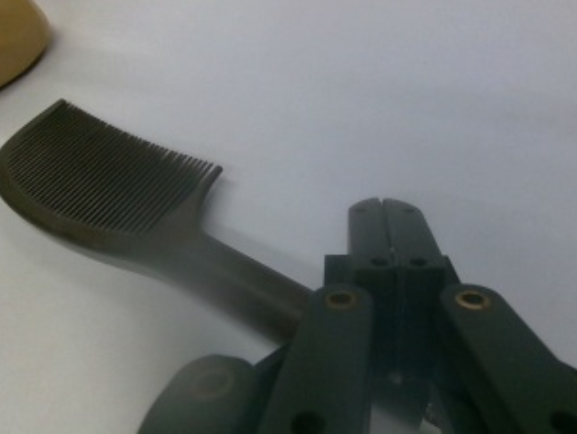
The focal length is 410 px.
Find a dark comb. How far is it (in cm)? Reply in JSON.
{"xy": [110, 191], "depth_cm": 16.0}
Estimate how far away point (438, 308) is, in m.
0.072
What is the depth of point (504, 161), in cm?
15.3
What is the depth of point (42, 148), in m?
0.179
